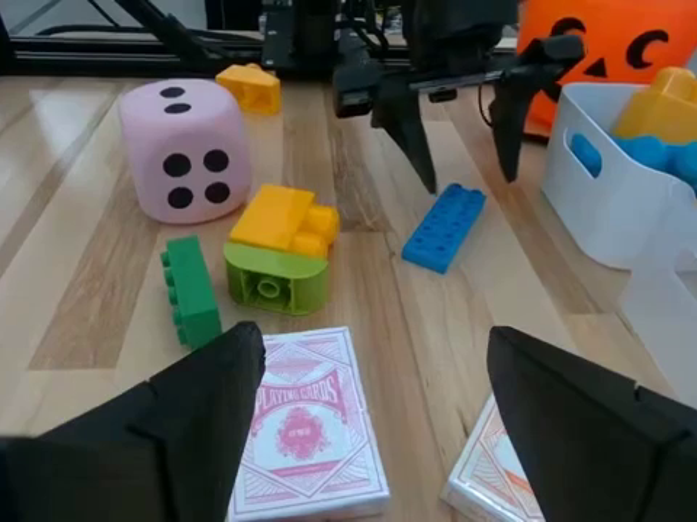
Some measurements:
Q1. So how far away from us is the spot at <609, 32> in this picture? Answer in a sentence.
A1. It's about 16.2 inches away.

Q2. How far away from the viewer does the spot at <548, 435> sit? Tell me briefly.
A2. Depth: 3.3 inches.

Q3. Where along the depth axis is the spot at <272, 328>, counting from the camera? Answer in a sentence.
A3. The camera is 10.9 inches from the spot at <272, 328>.

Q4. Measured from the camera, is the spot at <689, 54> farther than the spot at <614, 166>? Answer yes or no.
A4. Yes

